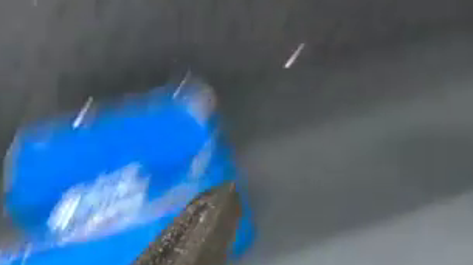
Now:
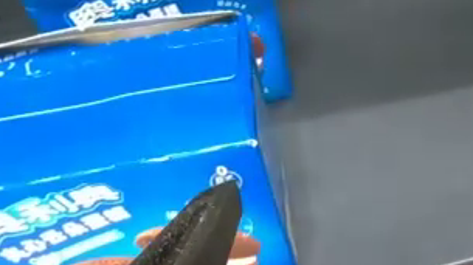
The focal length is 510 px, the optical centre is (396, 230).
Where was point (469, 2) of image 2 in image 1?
[401, 136]
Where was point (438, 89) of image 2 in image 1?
[383, 218]
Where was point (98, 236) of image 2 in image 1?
out of view
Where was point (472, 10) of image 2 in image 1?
[405, 143]
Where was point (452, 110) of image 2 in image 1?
[397, 236]
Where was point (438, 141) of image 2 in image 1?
out of view
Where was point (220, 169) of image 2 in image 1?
out of view
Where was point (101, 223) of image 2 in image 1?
out of view
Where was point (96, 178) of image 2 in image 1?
out of view
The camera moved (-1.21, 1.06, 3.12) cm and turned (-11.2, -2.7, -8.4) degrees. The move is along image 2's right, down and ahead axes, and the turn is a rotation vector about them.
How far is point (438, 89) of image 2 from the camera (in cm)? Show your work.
Match in image 1: (383, 218)
Lens distortion: small
With the camera's turn undone = (383, 218) rotated by (11.2, 2.7, 8.4) degrees = (416, 117)
Parallax in y = 117 - 89 = 28 px
Pixels from centre = 117 - 230 = -113 px
Depth = (focal length * move down - pixels from centre * move ahead) / parallax = (510 * 1.06 - (-113) * 3.12) / 28 = (540.6 - (-352.56)) / 28 = 893.16 / 28 = 31.9 cm
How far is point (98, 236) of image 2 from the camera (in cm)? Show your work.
Match in image 1: out of view, so can't triangulate
Depth ~ 18.0 cm
